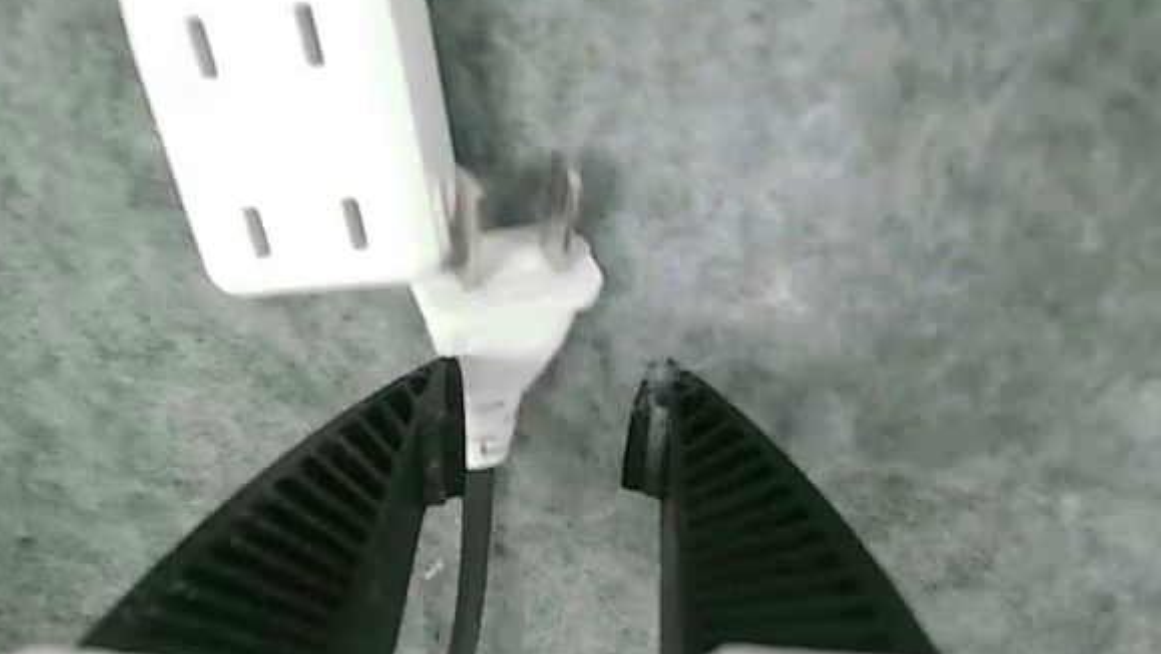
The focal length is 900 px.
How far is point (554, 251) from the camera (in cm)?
12.2
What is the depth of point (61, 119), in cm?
12.6
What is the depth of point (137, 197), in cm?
13.1
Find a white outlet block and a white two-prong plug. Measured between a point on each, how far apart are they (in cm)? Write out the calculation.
White outlet block: pixel (267, 61), depth ≈ 9.7 cm
White two-prong plug: pixel (514, 299), depth ≈ 12.0 cm
Gap in the image plane ≈ 3.7 cm
Depth gap = 12.0 - 9.7 = 2.3 cm
Distance = sqrt(gap in the image plane^2 + depth gap^2) = sqrt(3.7^2 + 2.3^2) = 4.4 cm
